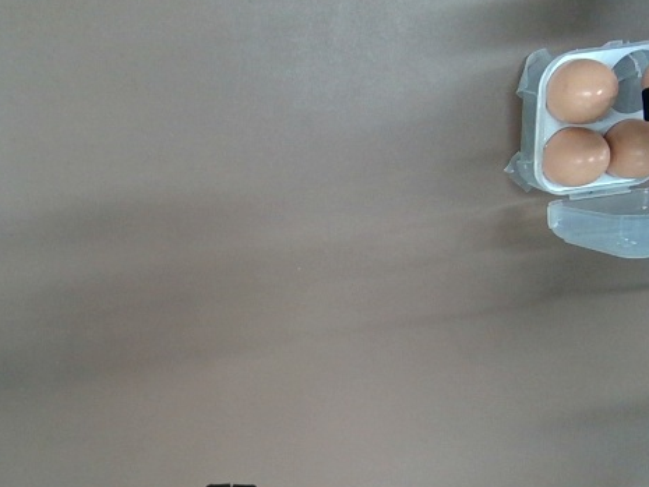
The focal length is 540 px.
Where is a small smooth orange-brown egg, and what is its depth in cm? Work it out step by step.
Position in the image: (575, 152)
Opposite edges: (576, 127), (576, 186)
Size in the image = 186 - 127 = 59 px
Real size: about 4.1 cm
Depth = focal length * real size / size in the image = 540 * 4.1 / 59 = 37.5 cm
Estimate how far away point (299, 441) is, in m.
0.51
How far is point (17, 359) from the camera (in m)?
0.45
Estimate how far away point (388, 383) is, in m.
0.49
